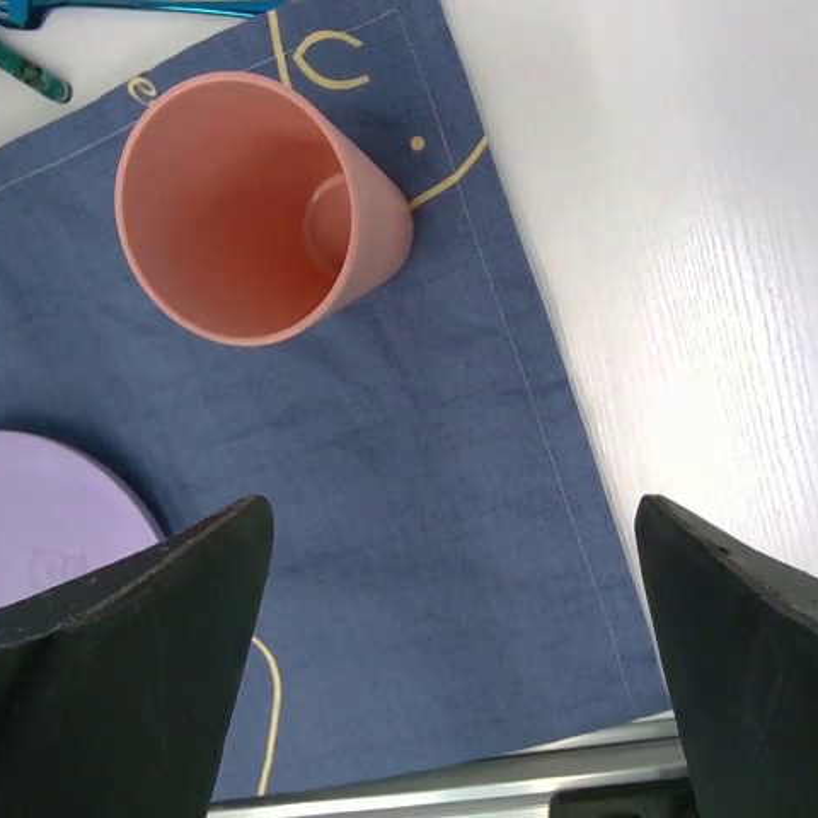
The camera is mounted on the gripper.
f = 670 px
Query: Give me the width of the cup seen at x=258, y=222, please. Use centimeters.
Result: about 8.9 cm
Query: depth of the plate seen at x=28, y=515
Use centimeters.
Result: about 40.5 cm
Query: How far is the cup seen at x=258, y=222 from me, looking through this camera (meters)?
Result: about 0.300 m
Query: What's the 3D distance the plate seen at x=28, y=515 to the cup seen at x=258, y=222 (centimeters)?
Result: about 25.2 cm
